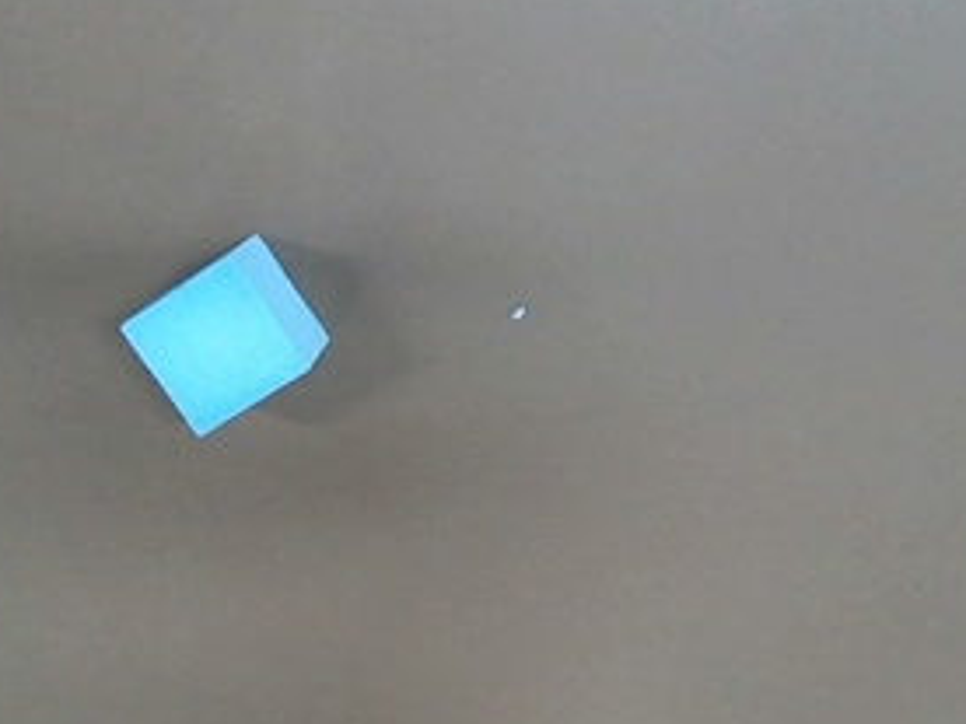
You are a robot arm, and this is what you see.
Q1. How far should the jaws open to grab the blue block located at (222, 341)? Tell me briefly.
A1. roughly 69 mm

